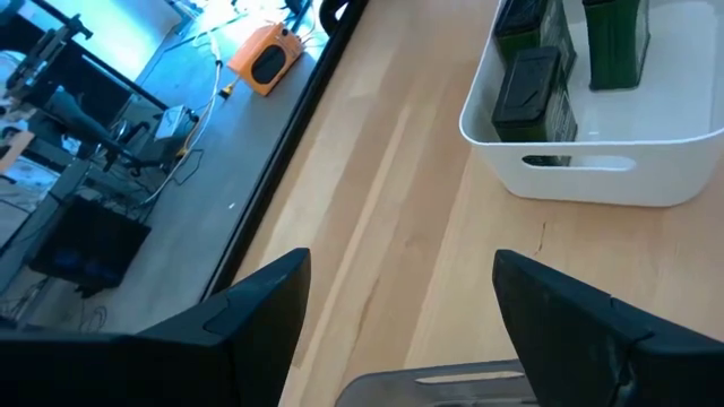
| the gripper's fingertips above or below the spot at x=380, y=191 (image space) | below |
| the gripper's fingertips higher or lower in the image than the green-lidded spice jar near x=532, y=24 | lower |
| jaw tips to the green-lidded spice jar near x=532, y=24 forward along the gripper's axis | 17.6 cm |
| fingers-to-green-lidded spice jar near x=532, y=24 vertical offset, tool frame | up by 8.8 cm |
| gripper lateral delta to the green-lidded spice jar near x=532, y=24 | right by 10.2 cm |
